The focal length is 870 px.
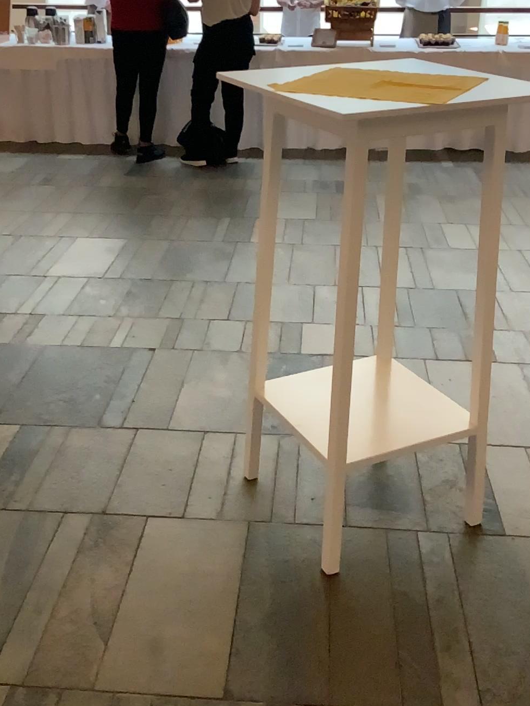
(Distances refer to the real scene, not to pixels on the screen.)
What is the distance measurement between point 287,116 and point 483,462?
4.15 ft

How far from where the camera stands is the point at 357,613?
6.95ft

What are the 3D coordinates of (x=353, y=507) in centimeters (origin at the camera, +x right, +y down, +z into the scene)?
(25, 44, 250)

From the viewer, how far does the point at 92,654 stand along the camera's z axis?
1.99 meters

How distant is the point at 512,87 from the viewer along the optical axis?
78.6 inches

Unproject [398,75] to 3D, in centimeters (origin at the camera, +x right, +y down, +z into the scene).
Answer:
(32, -66, 204)

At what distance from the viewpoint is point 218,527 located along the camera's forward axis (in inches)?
95.1

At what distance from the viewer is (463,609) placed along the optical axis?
2135 mm

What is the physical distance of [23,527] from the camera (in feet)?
7.86

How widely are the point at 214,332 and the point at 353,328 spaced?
1460 mm

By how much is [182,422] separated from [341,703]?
122 cm

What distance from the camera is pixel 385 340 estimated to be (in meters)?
2.45

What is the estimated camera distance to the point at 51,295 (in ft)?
12.8

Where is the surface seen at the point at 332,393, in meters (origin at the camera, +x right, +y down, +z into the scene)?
(0.16, 0.09, 2.05)

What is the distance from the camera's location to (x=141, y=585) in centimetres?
220

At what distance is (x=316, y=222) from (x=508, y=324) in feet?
4.84

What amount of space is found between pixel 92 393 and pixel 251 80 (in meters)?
1.41
